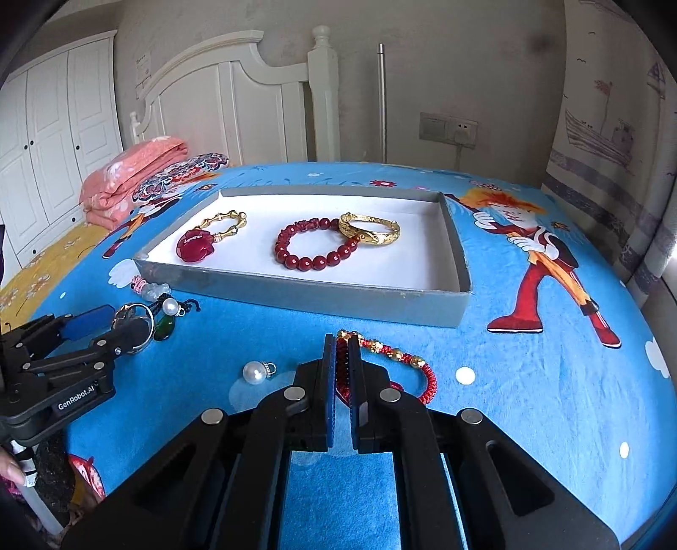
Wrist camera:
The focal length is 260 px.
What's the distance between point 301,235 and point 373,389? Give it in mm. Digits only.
198
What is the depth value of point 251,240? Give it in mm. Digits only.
256
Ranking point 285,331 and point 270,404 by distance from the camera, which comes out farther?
point 285,331
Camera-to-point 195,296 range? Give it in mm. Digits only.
196
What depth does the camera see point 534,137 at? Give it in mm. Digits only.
511
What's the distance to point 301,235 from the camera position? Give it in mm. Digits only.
256
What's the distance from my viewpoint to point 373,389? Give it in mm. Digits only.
82
